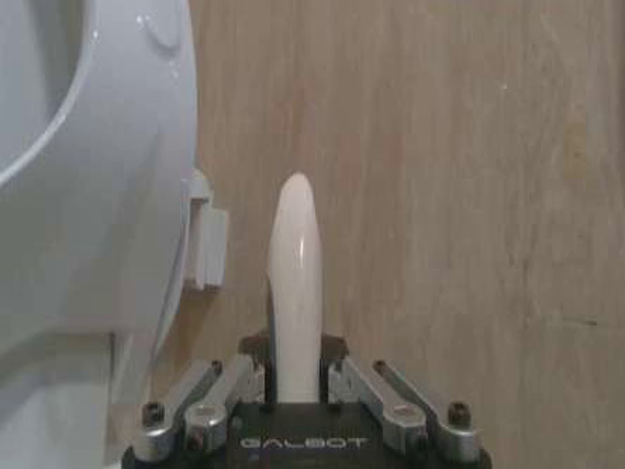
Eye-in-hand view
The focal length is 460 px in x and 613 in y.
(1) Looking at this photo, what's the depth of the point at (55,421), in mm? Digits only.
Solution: 279
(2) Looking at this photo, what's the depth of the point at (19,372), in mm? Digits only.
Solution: 265
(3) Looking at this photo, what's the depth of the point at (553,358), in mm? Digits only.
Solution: 469
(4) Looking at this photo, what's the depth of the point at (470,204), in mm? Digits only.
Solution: 523
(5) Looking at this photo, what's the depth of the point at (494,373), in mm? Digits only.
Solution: 493
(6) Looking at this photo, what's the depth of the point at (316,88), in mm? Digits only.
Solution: 642
